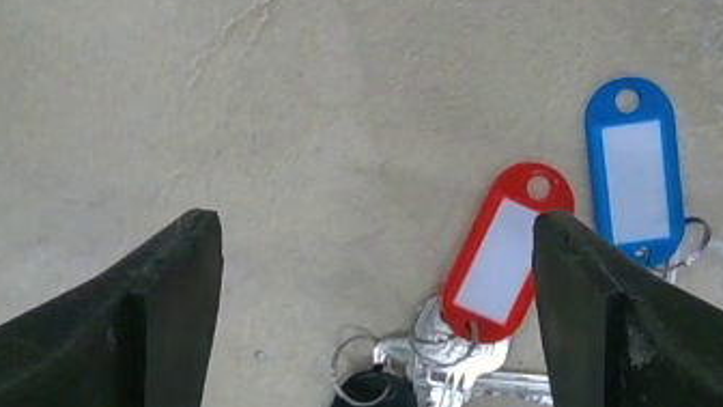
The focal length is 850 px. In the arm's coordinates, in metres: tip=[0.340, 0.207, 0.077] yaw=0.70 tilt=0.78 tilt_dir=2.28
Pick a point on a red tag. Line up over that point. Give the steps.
Red tag: at (489, 289)
Where the gripper would land: (380, 173)
Offset right in the picture ≈ 0.027 m
Offset up in the picture ≈ -0.030 m
Picture right, in the arm's axes = (cos(yaw), sin(yaw)) = (cos(0.70), sin(0.70)) = (0.765, 0.644)
Picture up, in the arm's axes = (-sin(yaw), cos(yaw)) = (-0.644, 0.765)
Move = offset right × picture right + offset up × picture up = 0.027 × (0.765, 0.644) + (-0.030) × (-0.644, 0.765) = (0.040, -0.006) m
Target = tip + move = (0.340, 0.207) + (0.040, -0.006) = (0.380, 0.201) m
Distance to move = √(0.040² + (-0.006)²) = 0.040 m
Lined up to begin with (within 0.02 m)? 0.040 ≥ 0.02, so no
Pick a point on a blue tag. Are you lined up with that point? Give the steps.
Blue tag: at (633, 145)
Where the gripper would land: (380, 173)
Offset right in the picture ≈ 0.063 m
Offset up in the picture ≈ 0.007 m
Picture right, in the arm's axes = (cos(yaw), sin(yaw)) = (cos(0.70), sin(0.70)) = (0.765, 0.644)
Picture up, in the arm's axes = (-sin(yaw), cos(yaw)) = (-0.644, 0.765)
Move = offset right × picture right + offset up × picture up = 0.063 × (0.765, 0.644) + 0.007 × (-0.644, 0.765) = (0.044, 0.046) m
Target = tip + move = (0.340, 0.207) + (0.044, 0.046) = (0.384, 0.253) m
Distance to move = √(0.044² + 0.046²) = 0.064 m
Lined up (within 0.02 m)? 0.064 ≥ 0.02, so no
